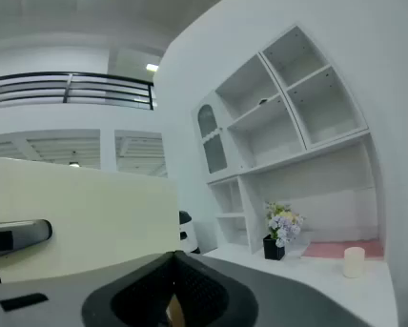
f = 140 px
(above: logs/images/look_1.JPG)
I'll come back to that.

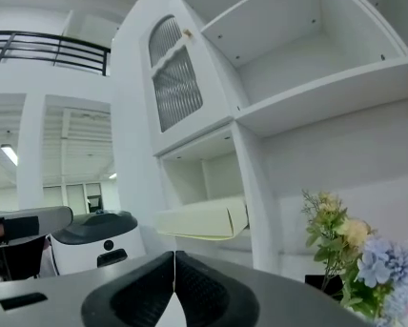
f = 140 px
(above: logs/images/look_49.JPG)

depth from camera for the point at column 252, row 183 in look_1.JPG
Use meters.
0.96 metres
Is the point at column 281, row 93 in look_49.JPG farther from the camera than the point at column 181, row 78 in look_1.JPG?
no
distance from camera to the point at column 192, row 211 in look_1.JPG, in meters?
1.62 metres
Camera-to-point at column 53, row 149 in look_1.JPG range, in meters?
1.91 metres
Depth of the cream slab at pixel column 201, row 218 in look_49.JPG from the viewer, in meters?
0.28 metres
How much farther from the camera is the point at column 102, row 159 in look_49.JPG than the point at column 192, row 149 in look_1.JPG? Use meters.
1.61 metres
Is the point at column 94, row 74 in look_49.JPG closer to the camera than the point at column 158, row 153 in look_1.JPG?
yes
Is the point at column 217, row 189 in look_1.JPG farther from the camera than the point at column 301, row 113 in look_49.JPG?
yes
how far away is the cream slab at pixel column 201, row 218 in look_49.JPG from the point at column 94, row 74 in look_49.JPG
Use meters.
2.10 metres
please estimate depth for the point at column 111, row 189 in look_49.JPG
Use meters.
4.91 metres
